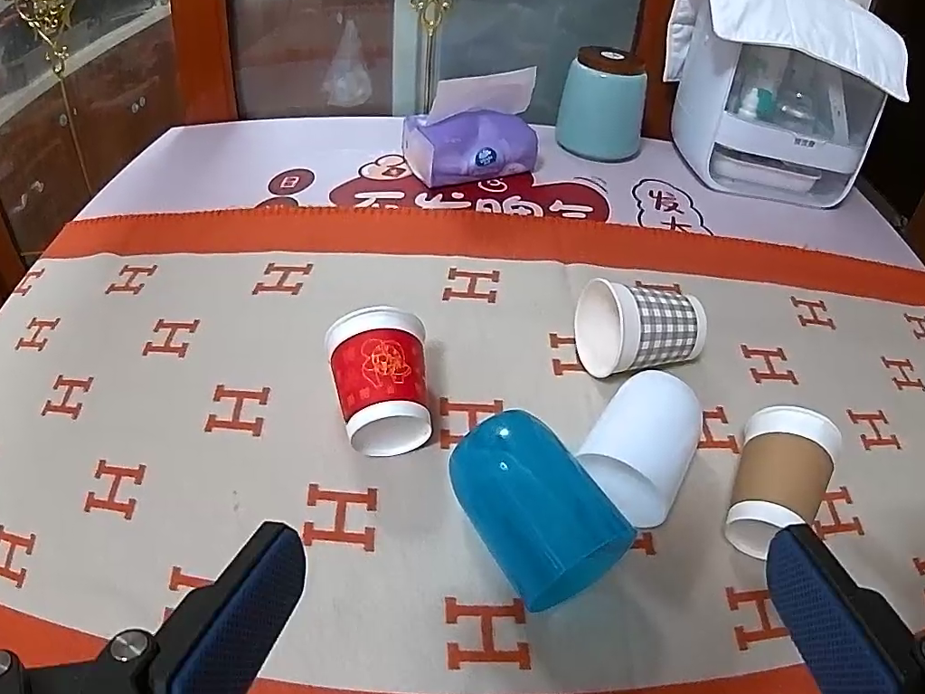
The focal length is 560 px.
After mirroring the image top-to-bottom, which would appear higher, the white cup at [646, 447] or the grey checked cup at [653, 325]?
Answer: the white cup
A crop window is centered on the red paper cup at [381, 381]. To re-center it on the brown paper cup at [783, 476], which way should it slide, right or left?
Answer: right
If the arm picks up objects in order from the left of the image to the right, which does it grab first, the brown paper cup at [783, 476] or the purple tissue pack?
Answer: the purple tissue pack
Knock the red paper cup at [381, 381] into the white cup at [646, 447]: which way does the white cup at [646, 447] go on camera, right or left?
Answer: right
